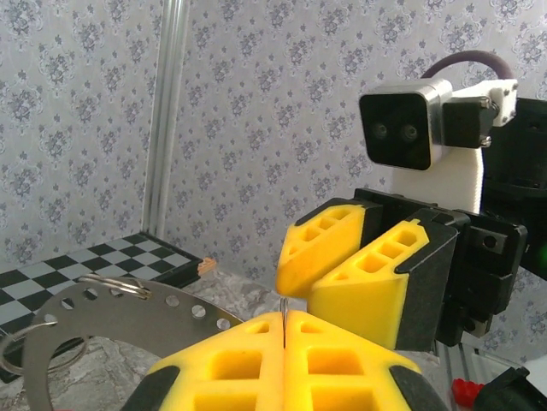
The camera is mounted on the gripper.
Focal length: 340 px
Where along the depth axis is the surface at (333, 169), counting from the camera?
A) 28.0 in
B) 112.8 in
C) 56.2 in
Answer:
A)
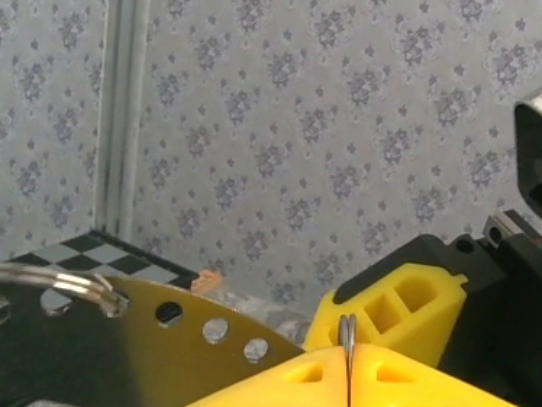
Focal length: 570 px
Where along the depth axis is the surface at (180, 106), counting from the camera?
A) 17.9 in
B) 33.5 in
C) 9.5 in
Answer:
B)
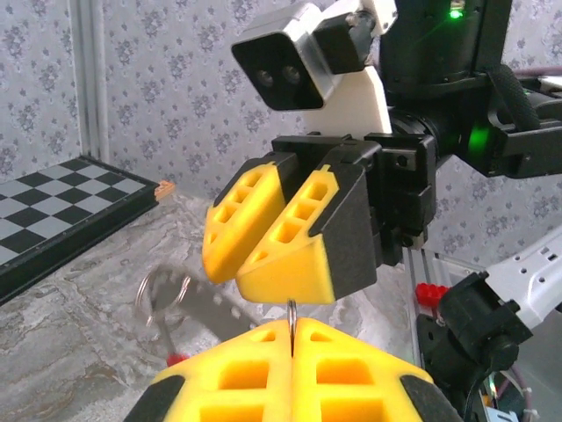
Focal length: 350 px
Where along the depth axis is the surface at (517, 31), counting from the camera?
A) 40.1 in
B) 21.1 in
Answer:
B)
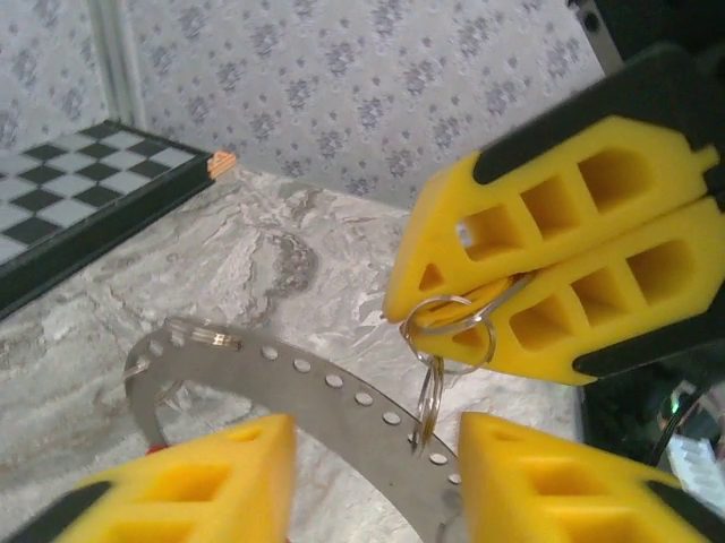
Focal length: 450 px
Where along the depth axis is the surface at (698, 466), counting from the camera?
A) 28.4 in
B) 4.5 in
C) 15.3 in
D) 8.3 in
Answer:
C)
